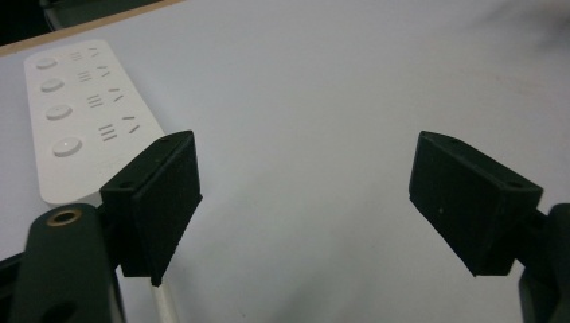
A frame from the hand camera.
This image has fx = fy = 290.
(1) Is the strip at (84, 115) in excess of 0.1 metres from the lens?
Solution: Yes
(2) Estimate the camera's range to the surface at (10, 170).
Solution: 0.202 metres
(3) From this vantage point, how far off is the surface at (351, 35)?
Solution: 0.342 metres
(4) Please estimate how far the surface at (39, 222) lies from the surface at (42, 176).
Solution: 0.115 metres
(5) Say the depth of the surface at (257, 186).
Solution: 0.185 metres
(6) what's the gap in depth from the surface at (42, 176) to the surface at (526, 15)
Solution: 0.210 metres
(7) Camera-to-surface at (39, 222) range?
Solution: 0.066 metres
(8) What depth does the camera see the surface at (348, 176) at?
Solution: 0.188 metres
